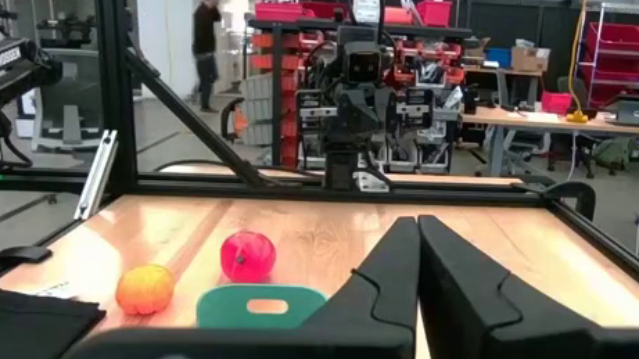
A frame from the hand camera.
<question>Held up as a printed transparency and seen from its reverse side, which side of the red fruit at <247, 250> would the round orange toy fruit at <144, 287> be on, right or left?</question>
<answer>right</answer>
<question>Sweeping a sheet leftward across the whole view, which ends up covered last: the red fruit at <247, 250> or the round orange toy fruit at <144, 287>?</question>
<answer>the round orange toy fruit</answer>
